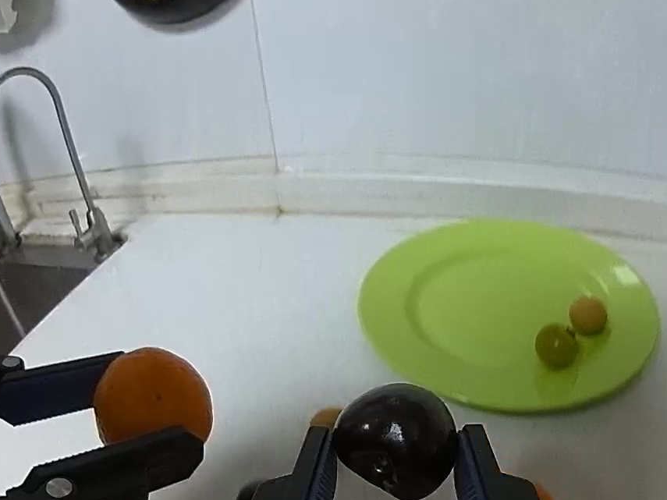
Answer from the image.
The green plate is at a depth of 0.351 metres.
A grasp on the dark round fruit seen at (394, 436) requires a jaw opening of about 0.029 metres.
